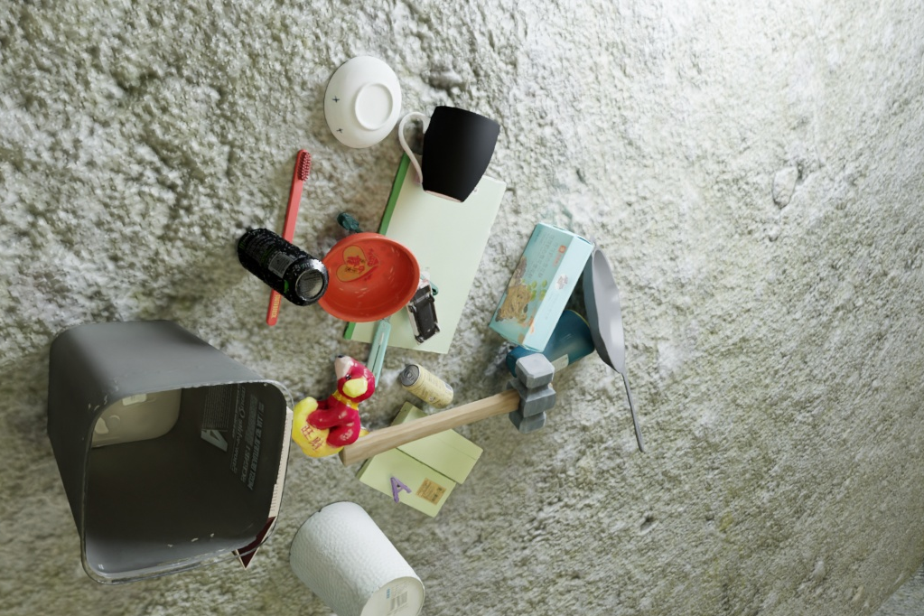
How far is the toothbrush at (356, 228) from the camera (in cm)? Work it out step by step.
Edges: (338, 214), (439, 293)
Actual span across the view ≈ 16.1 cm
Span in the image = √((439 − 338)² + (293 − 214)²) = 128 px
Focal length ≈ 830 px
Depth = focal length × actual span / span in the image = 830 × 16.1 / 128 = 104.4 cm
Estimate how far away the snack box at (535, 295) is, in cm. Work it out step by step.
Edges: (568, 230), (514, 343)
Actual span across the view ≈ 18.0 cm
Span in the image = √((568 − 514)² + (343 − 230)²) = 125 px
Depth = focal length × actual span / span in the image = 830 × 18.0 / 125 = 119.5 cm
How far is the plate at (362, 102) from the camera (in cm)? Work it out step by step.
Edges: (362, 55), (362, 148)
Actual span across the view ≈ 10.6 cm
Span in the image = 148 − 55 = 93 px
Depth = focal length × actual span / span in the image = 830 × 10.6 / 93 = 94.6 cm
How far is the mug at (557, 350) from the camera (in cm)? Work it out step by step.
Edges: (511, 374), (587, 324)
Actual span across the view ≈ 13.9 cm
Span in the image = √((587 − 511)² + (374 − 324)²) = 91 px
Depth = focal length × actual span / span in the image = 830 × 13.9 / 91 = 126.8 cm
